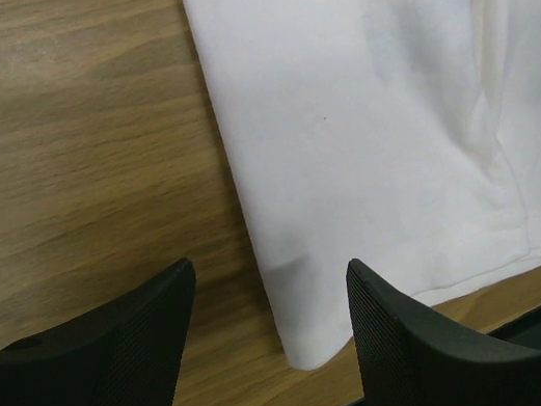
(1) Before grasping the white cloth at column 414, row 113, does the gripper need to go left?
Solution: no
(2) Advance the TCP 3 centimetres along its approach direction: would it remain short of the white cloth?
Solution: yes
